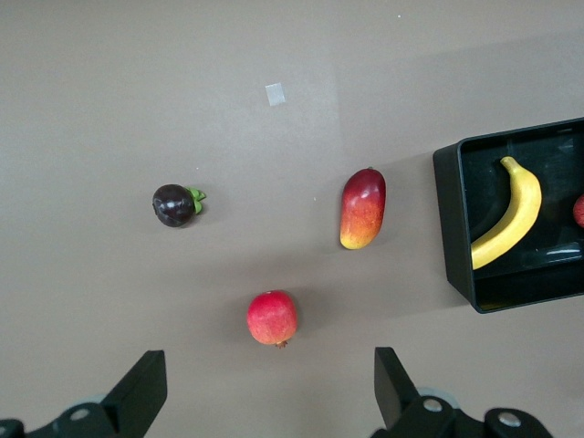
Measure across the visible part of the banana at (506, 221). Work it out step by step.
Real size ≈ 14.6 cm
Opposite edges: (494, 259), (525, 168)
Size in the image = sqrt((525 - 494)^2 + (259 - 168)^2) = 96 px
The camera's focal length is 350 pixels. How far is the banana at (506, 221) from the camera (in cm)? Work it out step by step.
Depth = focal length * real size / size in the image = 350 * 14.6 / 96 = 53.2 cm
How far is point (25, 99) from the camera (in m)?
0.514
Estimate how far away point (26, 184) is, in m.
0.531
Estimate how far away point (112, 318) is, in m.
0.568
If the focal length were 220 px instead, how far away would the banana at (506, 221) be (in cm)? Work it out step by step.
Depth = focal length * real size / size in the image = 220 * 14.6 / 96 = 33.5 cm
